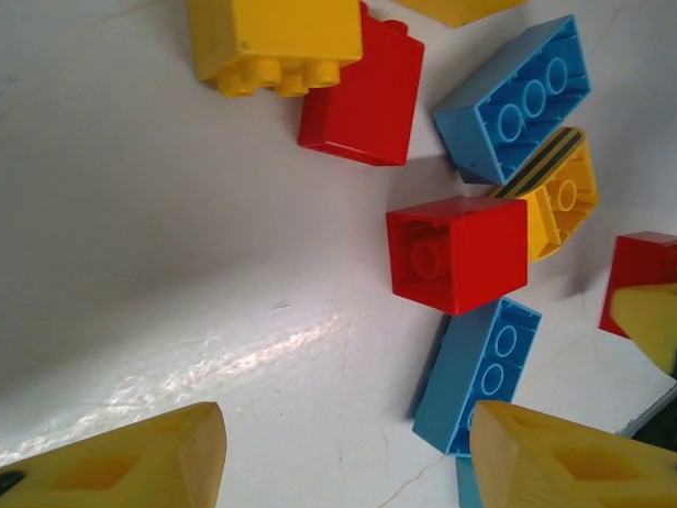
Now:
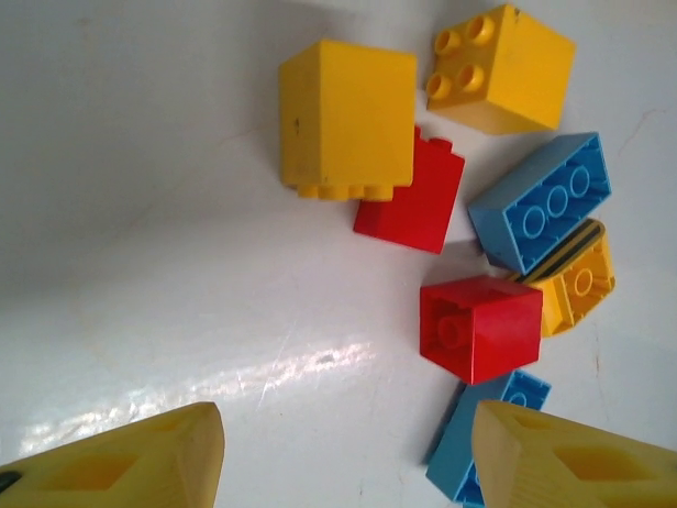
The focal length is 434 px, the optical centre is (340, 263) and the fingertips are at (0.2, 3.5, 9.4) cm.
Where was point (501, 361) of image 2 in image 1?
[487, 287]
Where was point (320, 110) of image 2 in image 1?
out of view
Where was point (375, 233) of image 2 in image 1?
[323, 137]
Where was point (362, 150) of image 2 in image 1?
[290, 6]
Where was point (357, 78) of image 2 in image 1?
out of view
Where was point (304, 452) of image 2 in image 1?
[268, 418]
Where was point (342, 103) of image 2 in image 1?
out of view
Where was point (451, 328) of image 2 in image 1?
[427, 255]
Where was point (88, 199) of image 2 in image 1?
out of view
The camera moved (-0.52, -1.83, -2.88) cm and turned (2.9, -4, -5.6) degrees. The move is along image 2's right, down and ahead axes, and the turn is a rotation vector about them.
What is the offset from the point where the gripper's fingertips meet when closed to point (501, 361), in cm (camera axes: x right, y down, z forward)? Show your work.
Same point in image 1: (487, 287)
Lens distortion: small
With the camera's turn undone = (487, 287) rotated by (-2.9, 4, 5.6) degrees = (518, 326)
Shift in y = 326 - 361 = -35 px
Pixels from centre = 326 - 263 = 63 px
Depth = (focal length * move down - pixels from centre * move ahead) / shift = (434 * (-1.83) - 63 * (-2.88)) / (-35) = (-794.22 - (-181.44)) / (-35) = -612.78 / (-35) = 17.5 cm
Right of the camera = (x - centre x) * depth / focal length = (501 - 340) * 17.5 / 434 = 6.5 cm
Down from the camera = (y - centre y) * depth / focal length = (361 - 263) * 17.5 / 434 = 4.0 cm
From the fingertips = (right, down, depth) - fingertips = (6.5, 4.0, 17.5) - (0.2, 3.5, 9.4) = (6.3, 0.5, 8.1) cm
Would closing now pinch that exact spot? no
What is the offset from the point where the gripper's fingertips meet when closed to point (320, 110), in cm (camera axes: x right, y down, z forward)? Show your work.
Same point in image 1: out of view, so can't triangulate
Depth: about 11.6 cm
Right of the camera = (x - centre x) * depth / focal length = (320 - 340) * 11.6 / 434 = -0.5 cm
Down from the camera = (y - centre y) * depth / focal length = (110 - 263) * 11.6 / 434 = -4.1 cm
From the fingertips = (right, down, depth) - fingertips = (-0.5, -4.1, 11.6) - (0.2, 3.5, 9.4) = (-0.7, -7.6, 2.2) cm
Would closing now pinch that exact spot? no
